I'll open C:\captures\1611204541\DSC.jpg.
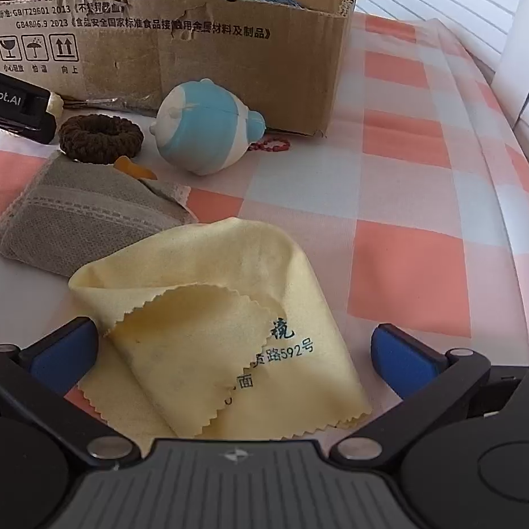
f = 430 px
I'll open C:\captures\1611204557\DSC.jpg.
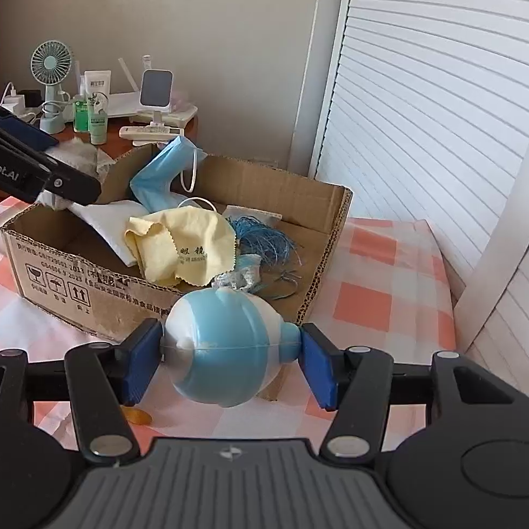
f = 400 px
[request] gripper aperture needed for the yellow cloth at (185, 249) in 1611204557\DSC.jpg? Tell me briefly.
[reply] Edge to edge, the yellow cloth at (185, 249) in 1611204557\DSC.jpg spans 9.6 centimeters.
